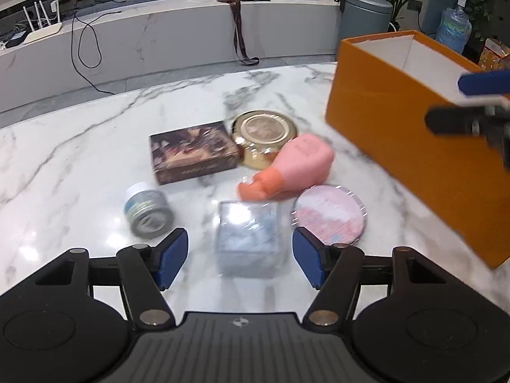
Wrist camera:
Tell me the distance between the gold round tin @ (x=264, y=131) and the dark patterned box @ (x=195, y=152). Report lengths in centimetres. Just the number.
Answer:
7.8
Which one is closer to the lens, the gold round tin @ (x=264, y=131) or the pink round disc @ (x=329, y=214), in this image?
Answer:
pink round disc
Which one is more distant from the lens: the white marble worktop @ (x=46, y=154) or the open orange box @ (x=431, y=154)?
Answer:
white marble worktop
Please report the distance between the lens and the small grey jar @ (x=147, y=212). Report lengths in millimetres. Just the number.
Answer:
221
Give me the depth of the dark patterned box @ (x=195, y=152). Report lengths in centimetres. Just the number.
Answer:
29.0
